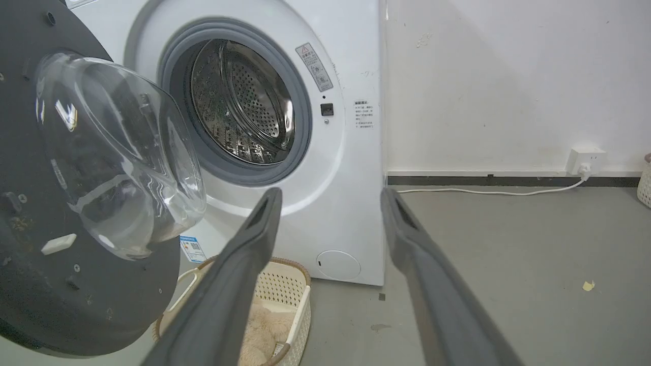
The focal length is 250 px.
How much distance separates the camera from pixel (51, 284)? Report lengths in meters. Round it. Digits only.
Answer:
0.19
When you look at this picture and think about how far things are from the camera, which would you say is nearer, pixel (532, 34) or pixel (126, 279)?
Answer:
pixel (126, 279)
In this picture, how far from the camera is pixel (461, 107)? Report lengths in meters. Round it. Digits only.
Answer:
0.87
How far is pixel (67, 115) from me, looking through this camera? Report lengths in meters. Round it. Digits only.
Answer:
0.25
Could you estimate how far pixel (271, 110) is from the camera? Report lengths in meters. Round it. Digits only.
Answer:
0.83
